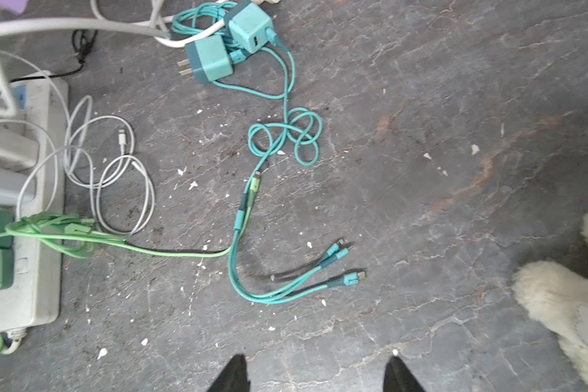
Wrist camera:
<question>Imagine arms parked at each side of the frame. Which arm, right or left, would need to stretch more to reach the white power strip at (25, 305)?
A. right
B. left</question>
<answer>A.</answer>
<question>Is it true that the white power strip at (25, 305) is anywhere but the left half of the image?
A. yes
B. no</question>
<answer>B.</answer>
